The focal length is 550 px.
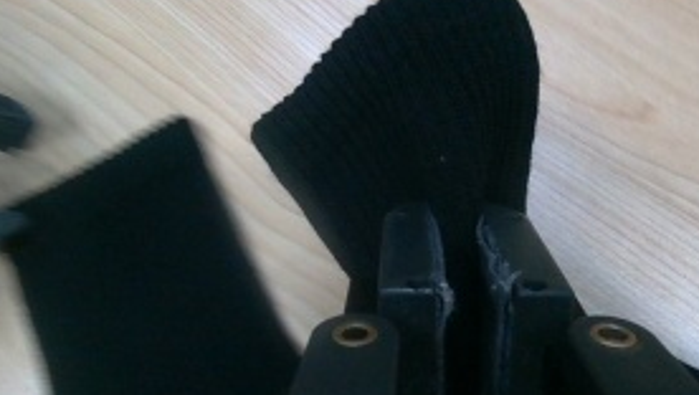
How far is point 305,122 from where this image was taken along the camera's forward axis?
12.2 cm

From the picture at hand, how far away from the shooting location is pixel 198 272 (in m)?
0.18

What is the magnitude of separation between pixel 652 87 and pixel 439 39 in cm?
11.9

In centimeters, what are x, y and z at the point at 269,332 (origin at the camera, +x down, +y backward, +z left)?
(4.2, -17.0, 2.4)

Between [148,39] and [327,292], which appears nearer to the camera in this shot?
[327,292]

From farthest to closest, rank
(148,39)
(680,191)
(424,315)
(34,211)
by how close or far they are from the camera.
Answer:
1. (148,39)
2. (34,211)
3. (680,191)
4. (424,315)

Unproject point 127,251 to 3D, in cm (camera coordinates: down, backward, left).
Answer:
(1.8, -18.5, 7.2)

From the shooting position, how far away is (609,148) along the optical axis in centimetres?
18.1

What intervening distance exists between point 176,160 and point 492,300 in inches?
5.67

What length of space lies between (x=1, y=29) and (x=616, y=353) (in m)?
0.26

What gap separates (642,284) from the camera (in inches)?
6.39

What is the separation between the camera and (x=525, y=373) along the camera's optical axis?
0.08 metres

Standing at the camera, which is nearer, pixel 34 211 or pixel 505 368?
pixel 505 368

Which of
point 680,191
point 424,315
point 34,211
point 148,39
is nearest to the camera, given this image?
point 424,315

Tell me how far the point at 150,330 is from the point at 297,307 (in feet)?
0.15

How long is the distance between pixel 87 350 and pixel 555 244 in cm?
15.1

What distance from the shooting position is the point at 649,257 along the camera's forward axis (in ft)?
0.54

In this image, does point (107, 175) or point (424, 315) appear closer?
point (424, 315)

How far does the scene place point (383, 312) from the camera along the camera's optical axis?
0.08 m

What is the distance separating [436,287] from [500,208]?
0.03 m

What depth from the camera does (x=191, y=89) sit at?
21.3cm

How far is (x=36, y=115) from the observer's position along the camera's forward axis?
0.716 feet

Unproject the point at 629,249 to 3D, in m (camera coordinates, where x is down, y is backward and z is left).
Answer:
(0.016, -0.167, -0.089)
